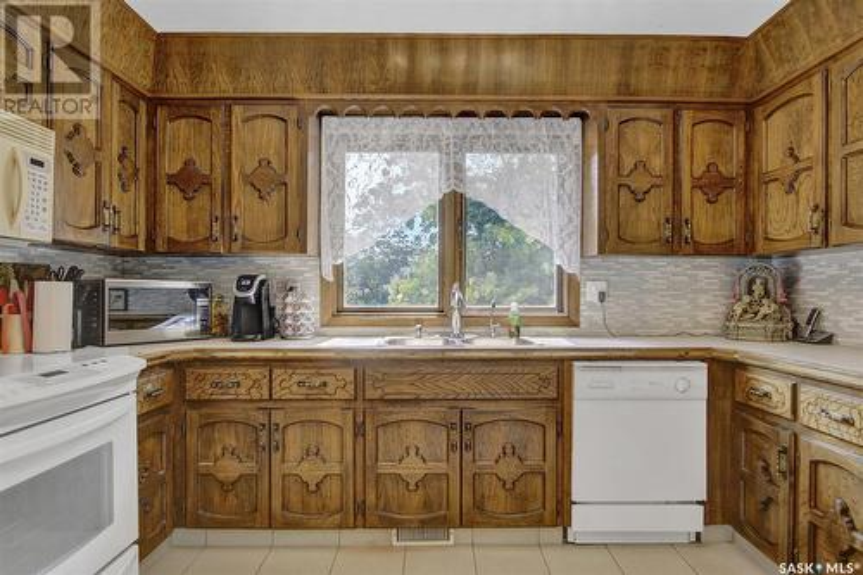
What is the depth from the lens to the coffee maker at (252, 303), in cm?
260.7
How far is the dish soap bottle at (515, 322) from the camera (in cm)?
279.3
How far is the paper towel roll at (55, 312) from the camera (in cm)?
183.5
